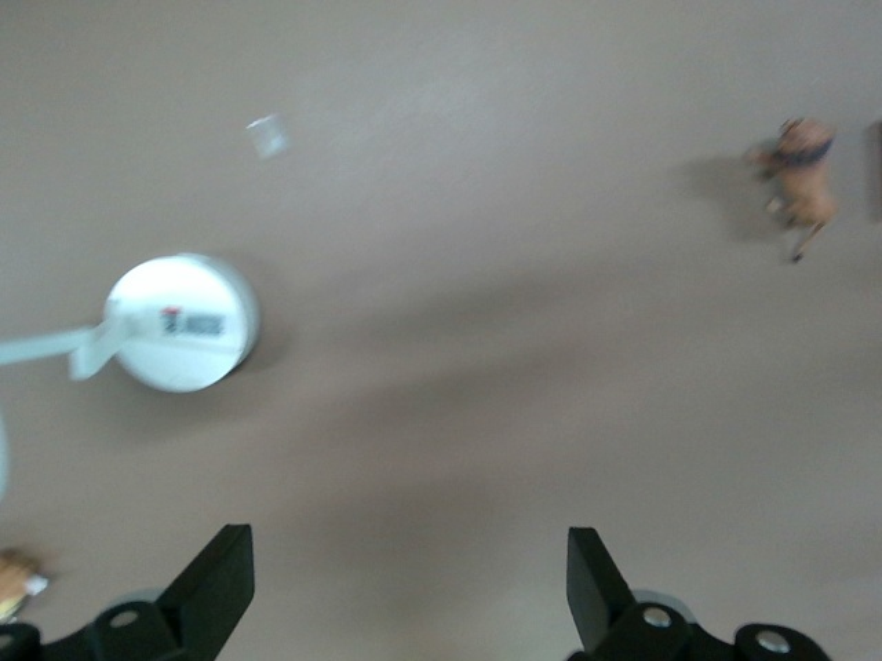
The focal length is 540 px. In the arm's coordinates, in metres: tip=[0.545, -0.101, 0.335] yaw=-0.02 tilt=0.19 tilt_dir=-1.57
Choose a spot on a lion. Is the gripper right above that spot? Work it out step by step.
Lion: pixel (800, 163)
Spot straight below the gripper: (431, 302)
Error right in the picture ≈ 0.301 m
Error up in the picture ≈ 0.117 m
Picture right, in the arm's axes = (cos(yaw), sin(yaw)) = (cos(-0.02), sin(-0.02)) = (1.000, -0.020)
Picture up, in the arm's axes = (-sin(yaw), cos(yaw)) = (0.020, 1.000)
Move = error right * picture right + error up * picture up = 0.301 * (1.000, -0.020) + 0.117 * (0.020, 1.000) = (0.303, 0.111) m
Target = tip + move = (0.545, -0.101) + (0.303, 0.111) = (0.848, 0.010) m
Length of the move = sqrt(0.303^2 + 0.111^2) = 0.323 m
Lined up (within 0.02 m)? 0.323 >= 0.02, so no
